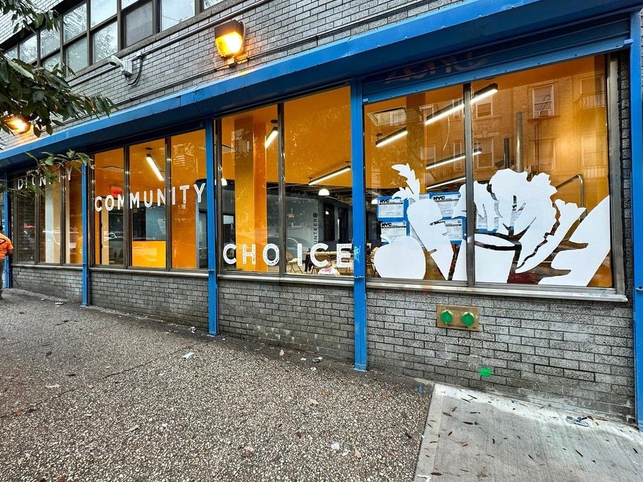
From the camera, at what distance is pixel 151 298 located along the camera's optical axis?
5788mm

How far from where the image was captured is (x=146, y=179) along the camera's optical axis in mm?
6220

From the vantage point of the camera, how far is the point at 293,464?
2.33 metres

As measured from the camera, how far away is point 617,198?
308 cm

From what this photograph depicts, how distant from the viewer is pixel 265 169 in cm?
515

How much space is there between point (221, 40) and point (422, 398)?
526cm

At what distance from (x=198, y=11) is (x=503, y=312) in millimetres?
6297

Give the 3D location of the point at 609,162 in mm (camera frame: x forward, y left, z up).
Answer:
(3145, -2645, 728)

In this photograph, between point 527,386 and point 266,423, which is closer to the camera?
point 266,423

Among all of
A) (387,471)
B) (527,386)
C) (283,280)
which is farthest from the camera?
(283,280)

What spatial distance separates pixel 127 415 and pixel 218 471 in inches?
47.1

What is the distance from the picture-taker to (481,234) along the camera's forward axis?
3.60 m

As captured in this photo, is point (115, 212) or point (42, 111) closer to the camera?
point (42, 111)

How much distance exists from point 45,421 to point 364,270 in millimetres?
3325

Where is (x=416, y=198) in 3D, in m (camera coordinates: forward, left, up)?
(3.92, -1.10, 0.50)

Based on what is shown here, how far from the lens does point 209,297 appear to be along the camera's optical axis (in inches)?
200

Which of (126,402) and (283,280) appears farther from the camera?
(283,280)

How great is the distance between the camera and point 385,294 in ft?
12.8

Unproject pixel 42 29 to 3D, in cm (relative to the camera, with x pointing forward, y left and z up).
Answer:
(815, 723, 548)

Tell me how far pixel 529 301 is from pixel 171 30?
6.63m

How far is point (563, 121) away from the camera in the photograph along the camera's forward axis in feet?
11.3

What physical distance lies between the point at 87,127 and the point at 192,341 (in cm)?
461

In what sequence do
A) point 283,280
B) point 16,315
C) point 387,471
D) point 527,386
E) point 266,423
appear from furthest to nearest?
1. point 16,315
2. point 283,280
3. point 527,386
4. point 266,423
5. point 387,471
